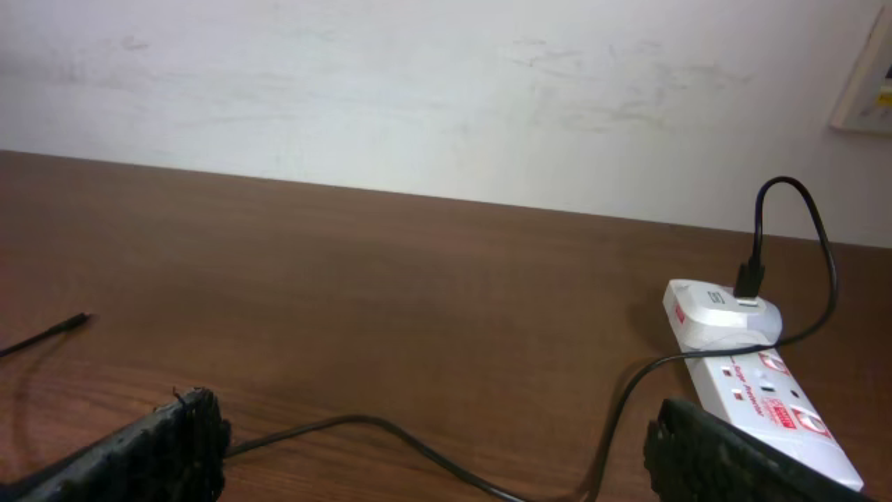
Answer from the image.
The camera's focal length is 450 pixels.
**whats the distance to the white adapter at (750, 392) from the gripper fingers
Reply in plain English.**
approx 29.8 cm

